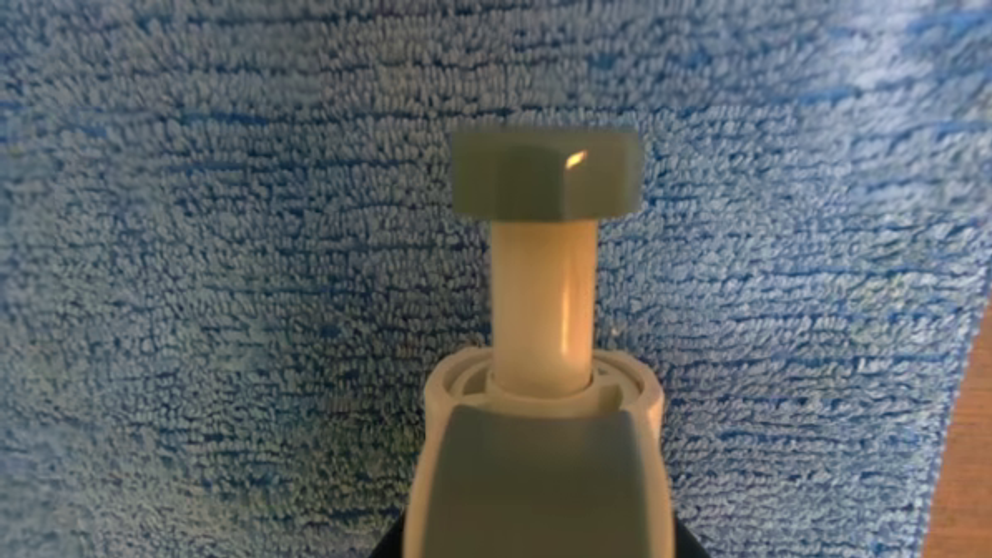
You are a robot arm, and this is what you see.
Prompt: Do you know how far the fingertips are from the cloth located at x=201, y=249?
Response: 2.8 in

Prompt: Do you know how far the fingertips are from the pipette located at x=540, y=475?
Response: 1.3 in

